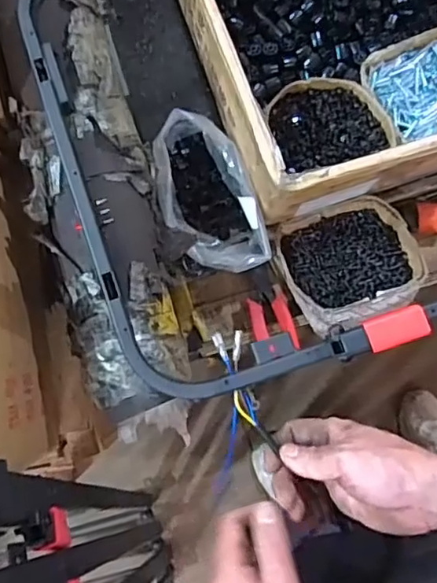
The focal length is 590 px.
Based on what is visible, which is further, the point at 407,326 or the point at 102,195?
the point at 102,195

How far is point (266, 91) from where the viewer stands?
29.04 inches

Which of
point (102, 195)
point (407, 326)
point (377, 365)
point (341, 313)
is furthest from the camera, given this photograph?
point (377, 365)

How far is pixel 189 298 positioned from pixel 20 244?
24.2 centimetres

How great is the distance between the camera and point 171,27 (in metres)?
0.827

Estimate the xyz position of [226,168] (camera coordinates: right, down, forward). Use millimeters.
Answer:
(10, -156, 726)

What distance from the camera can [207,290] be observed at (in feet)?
2.705

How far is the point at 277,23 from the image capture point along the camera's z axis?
75.6cm

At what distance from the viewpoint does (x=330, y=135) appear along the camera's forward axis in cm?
74.2

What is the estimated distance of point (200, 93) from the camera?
0.828 metres

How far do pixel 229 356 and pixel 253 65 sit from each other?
40.0 cm

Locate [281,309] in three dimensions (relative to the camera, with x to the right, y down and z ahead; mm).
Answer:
(83, 21, 794)

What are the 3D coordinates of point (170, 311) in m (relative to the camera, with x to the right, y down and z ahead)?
(-0.053, 0.019, 0.638)

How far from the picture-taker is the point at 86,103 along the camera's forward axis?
2.001ft

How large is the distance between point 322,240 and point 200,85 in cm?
28.9

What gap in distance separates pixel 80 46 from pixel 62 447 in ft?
1.609

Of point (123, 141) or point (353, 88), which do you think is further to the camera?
point (353, 88)

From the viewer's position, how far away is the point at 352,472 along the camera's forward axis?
0.519 meters

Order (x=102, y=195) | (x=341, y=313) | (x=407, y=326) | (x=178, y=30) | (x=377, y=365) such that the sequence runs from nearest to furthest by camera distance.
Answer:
(x=407, y=326) < (x=102, y=195) < (x=341, y=313) < (x=178, y=30) < (x=377, y=365)

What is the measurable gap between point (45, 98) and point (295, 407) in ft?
3.334

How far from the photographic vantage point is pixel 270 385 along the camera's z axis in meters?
1.421

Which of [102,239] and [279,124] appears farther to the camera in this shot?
[279,124]

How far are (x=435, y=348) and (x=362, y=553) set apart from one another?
82.3 centimetres
